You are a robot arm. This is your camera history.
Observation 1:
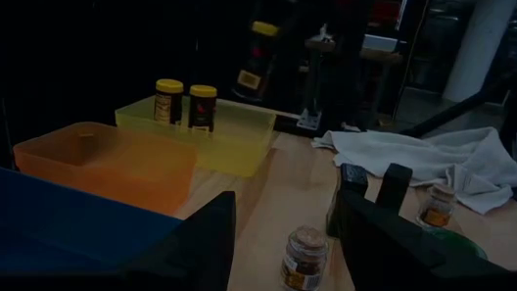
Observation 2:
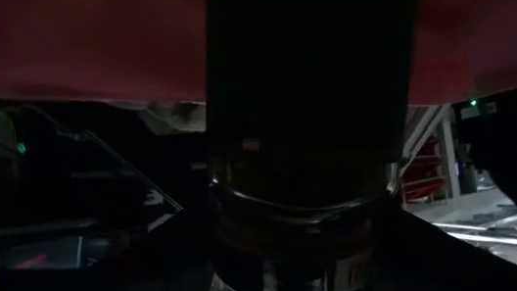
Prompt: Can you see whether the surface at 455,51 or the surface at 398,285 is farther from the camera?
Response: The surface at 455,51.

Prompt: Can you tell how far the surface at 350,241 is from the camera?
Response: About 3.2 in.

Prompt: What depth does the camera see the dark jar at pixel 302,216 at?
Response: About 3.1 in.

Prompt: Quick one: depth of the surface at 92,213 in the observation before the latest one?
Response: About 12.0 in.

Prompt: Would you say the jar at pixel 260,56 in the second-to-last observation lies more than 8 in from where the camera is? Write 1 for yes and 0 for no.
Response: 1

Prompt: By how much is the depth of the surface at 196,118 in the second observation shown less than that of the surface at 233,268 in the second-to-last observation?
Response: 6.5 in.

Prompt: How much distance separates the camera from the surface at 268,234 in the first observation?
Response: About 15.7 in.

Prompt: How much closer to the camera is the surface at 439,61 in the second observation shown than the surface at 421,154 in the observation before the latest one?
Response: 19.3 in.

